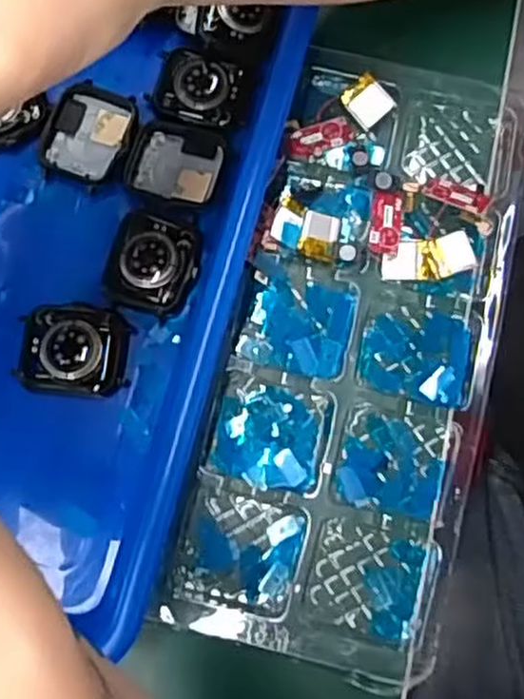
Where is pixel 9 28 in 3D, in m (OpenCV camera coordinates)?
(-0.058, -0.074, 0.172)

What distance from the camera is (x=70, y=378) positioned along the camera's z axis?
321 mm

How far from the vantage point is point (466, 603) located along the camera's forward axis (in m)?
0.523

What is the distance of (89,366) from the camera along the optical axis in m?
0.322

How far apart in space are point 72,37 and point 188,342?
16.6cm

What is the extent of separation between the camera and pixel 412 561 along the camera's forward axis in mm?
328

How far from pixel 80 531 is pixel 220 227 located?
0.465 ft

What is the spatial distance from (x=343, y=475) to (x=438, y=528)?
0.045 metres

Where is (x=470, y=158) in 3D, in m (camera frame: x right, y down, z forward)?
(0.098, -0.090, 0.351)

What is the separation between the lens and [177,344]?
33.1 centimetres

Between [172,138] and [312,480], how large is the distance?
0.164m

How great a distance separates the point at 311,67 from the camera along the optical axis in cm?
35.7

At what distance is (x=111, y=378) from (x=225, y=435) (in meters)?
0.055

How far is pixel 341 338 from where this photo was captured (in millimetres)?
343

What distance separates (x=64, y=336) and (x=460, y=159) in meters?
0.197

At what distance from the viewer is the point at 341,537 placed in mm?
330

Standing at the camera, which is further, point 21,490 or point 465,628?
point 465,628

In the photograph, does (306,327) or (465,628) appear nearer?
(306,327)

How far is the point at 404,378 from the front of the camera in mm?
338

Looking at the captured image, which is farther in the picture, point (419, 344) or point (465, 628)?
point (465, 628)

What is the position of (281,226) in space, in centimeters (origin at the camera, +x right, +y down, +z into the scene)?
(0.9, -5.6, 34.5)
